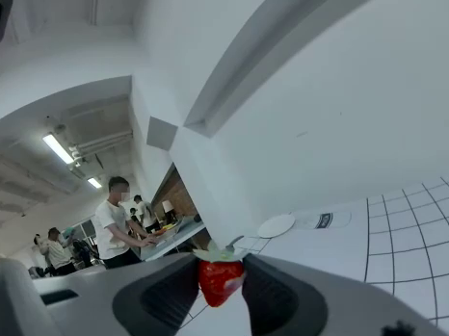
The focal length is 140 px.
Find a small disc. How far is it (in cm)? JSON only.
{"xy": [277, 226], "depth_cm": 51.6}
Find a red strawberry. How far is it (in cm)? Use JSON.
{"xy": [221, 282], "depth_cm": 8.9}
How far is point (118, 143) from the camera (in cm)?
272.0
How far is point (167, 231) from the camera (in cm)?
162.2
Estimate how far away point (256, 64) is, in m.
0.55
